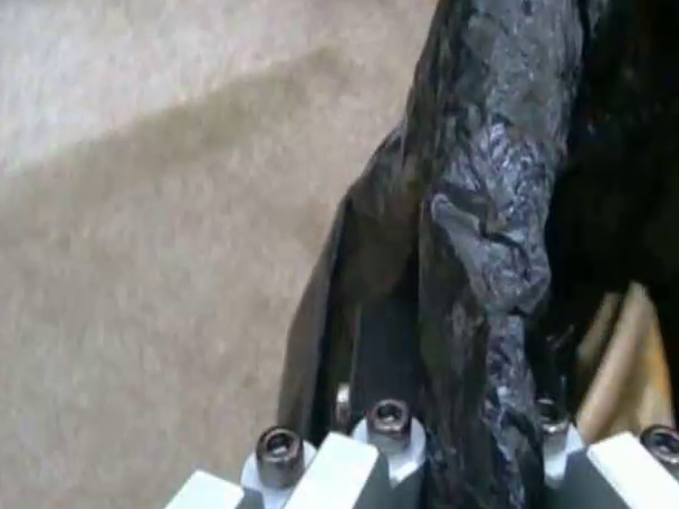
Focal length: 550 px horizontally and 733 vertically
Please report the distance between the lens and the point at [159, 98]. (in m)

0.456

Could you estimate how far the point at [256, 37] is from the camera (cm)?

53.5

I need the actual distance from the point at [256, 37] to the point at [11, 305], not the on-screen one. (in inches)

11.3

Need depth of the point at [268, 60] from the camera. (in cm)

53.0

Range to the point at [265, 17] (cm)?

55.3

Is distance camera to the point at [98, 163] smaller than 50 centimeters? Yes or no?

yes

